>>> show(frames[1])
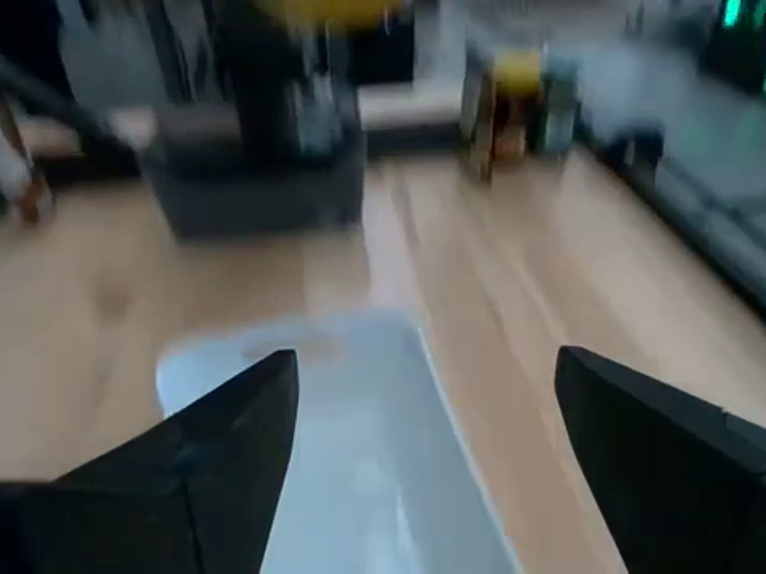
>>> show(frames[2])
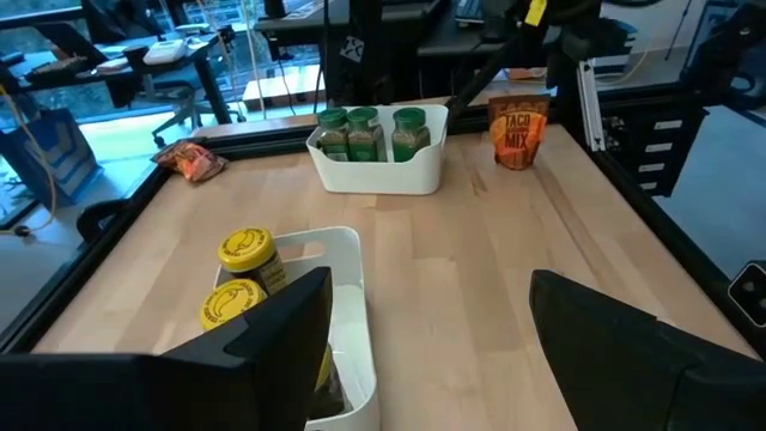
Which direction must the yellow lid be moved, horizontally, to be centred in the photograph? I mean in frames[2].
Right
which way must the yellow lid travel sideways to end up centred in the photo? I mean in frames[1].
Left
